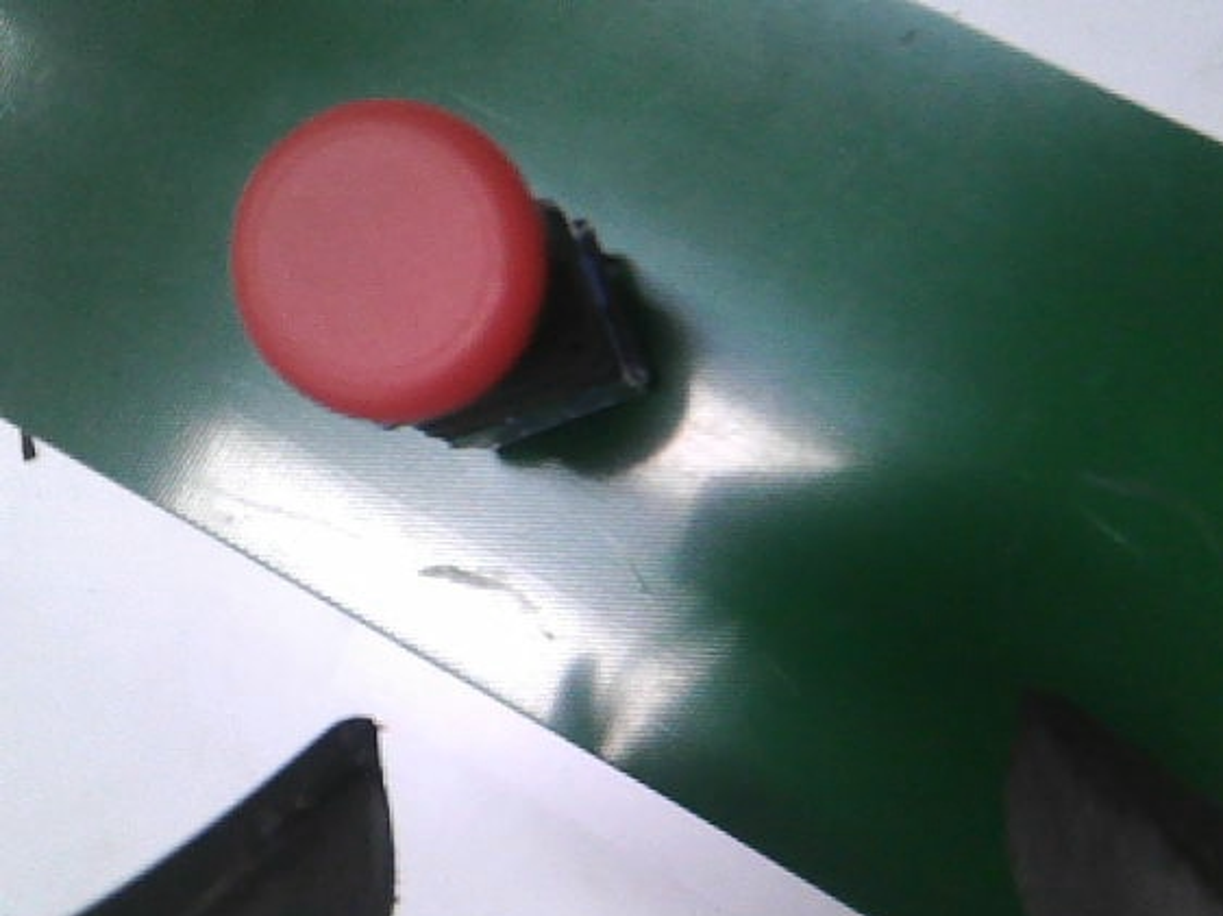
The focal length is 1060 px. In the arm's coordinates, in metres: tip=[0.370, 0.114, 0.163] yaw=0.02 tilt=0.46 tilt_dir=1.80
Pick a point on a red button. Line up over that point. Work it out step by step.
Red button: at (388, 249)
Where the gripper would land: (747, 711)
Error right in the picture: about -0.036 m
Error up in the picture: about 0.062 m
Picture right, in the arm's axes = (cos(yaw), sin(yaw)) = (cos(0.02), sin(0.02)) = (1.000, 0.020)
Picture up, in the arm's axes = (-sin(yaw), cos(yaw)) = (-0.020, 1.000)
Move = error right * picture right + error up * picture up = -0.036 * (1.000, 0.020) + 0.062 * (-0.020, 1.000) = (-0.037, 0.061) m
New position = tip + move = (0.370, 0.114) + (-0.037, 0.061) = (0.333, 0.175) m
Distance to move = sqrt((-0.037)^2 + 0.061^2) = 0.071 m
Lined up before moving (within 0.02 m)? 0.071 >= 0.02, so no
